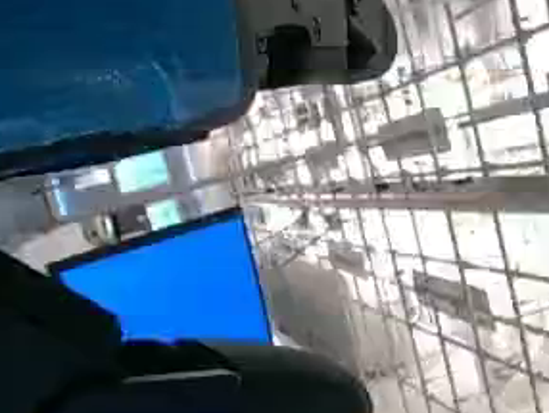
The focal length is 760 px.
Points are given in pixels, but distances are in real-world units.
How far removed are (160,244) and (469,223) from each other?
11.884 ft

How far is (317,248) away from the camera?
6318 mm

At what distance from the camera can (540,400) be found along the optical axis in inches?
171.21

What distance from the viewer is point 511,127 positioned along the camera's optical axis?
400.9cm

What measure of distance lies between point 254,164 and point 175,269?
491.3cm

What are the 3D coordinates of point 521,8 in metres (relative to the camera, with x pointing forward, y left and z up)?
(3.669, -1.170, 0.935)

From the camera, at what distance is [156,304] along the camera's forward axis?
1.36 metres

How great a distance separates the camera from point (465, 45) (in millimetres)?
4220

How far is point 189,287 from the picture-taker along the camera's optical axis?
1389 mm

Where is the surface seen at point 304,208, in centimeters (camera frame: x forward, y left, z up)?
(623.0, -24.0, -2.4)

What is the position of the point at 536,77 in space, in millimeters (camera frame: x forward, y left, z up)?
(3689, -1256, 613)

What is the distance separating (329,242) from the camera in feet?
20.44

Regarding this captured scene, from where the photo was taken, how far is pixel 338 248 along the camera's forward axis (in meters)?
6.20

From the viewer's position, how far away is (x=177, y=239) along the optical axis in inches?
54.37
